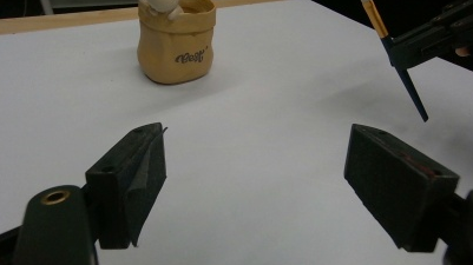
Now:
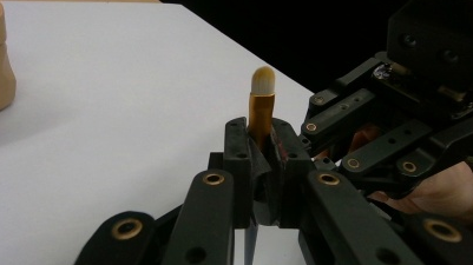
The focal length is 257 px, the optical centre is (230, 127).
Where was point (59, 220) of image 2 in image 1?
[250, 139]
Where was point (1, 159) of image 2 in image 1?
[211, 102]
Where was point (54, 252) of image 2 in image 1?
[251, 156]
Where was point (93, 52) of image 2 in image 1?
[248, 39]
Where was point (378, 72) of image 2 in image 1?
out of view
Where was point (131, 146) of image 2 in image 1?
[287, 101]
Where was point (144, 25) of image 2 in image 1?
[280, 17]
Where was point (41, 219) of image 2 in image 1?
[240, 137]
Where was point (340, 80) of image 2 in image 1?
moved
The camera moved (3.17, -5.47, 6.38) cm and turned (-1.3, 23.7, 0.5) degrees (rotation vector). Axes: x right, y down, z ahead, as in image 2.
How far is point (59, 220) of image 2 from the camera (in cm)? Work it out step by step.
In image 1: (250, 139)
Lens distortion: small
Without the rotation = (250, 139) rotated by (1.3, -23.7, -0.5) degrees = (140, 134)
Parallax in y = 134 - 220 = -86 px
Pixels from centre = 134 - 127 = 7 px
Depth = (focal length * move down - pixels from centre * move ahead) / parallax = (257 * (-5.47) - 7 * 6.38) / (-86) = (-1405.79 - 44.66) / (-86) = -1450.45 / (-86) = 16.9 cm
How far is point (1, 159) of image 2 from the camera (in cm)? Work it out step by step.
In image 1: (211, 102)
Lens distortion: small
Without the rotation = (211, 102) rotated by (1.3, -23.7, -0.5) degrees = (93, 93)
Parallax in x = 93 - 1 = 92 px
Pixels from centre = 93 - 230 = -137 px
Depth = (focal length * move right - pixels from centre * move ahead) / parallax = (257 * 3.17 - (-137) * 6.38) / 92 = (814.69 - (-874.06)) / 92 = 1688.75 / 92 = 18.4 cm
